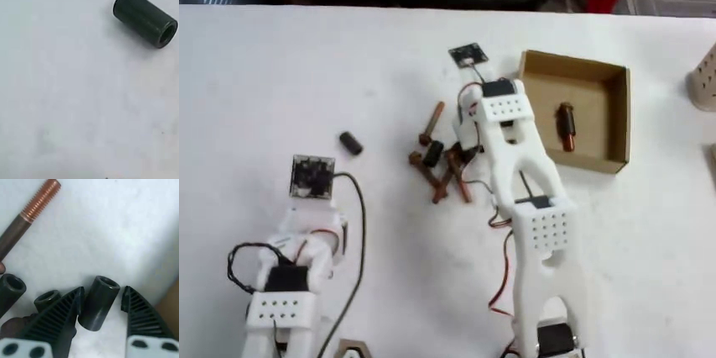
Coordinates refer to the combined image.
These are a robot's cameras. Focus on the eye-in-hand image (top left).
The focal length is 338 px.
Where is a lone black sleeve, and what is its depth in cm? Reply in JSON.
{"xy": [145, 18], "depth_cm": 19.0}
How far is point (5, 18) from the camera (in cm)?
21.7
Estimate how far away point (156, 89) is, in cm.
18.9
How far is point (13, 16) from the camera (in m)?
0.217
